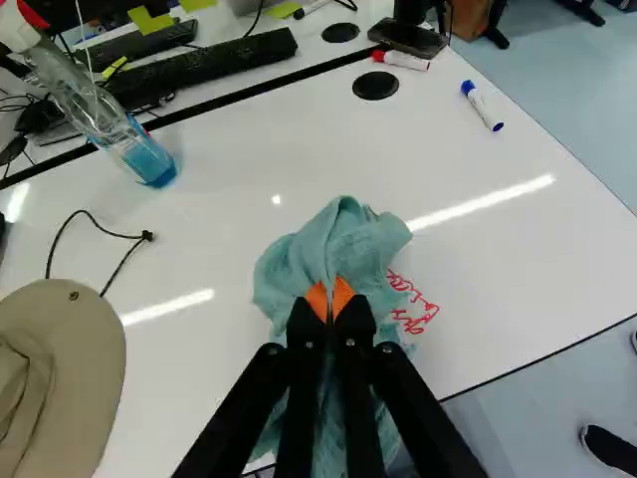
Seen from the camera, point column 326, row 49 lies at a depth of 53.4 centimetres.
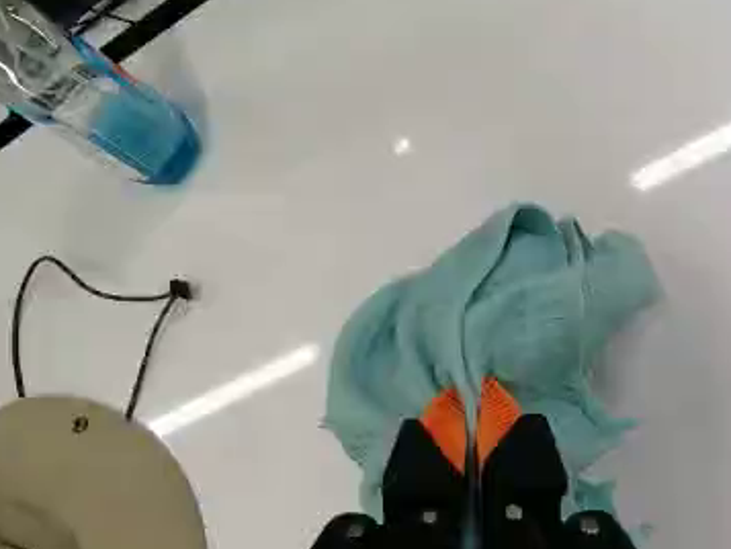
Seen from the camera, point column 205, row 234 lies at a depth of 42.4 centimetres.
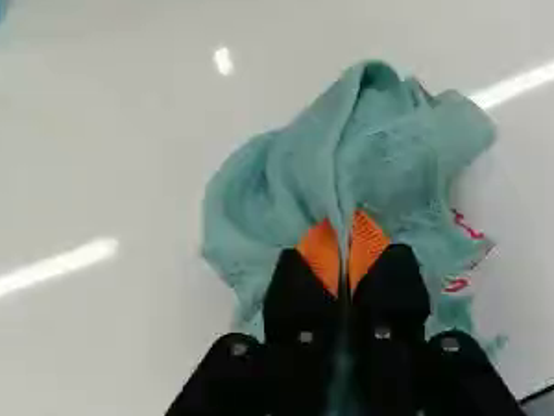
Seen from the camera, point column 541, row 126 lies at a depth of 27.3 centimetres.
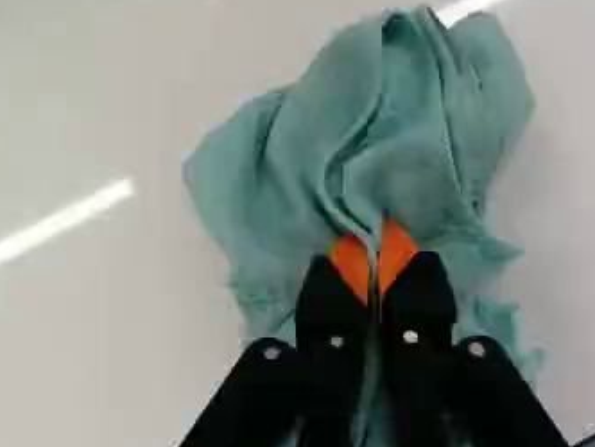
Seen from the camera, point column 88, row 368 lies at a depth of 25.9 centimetres.
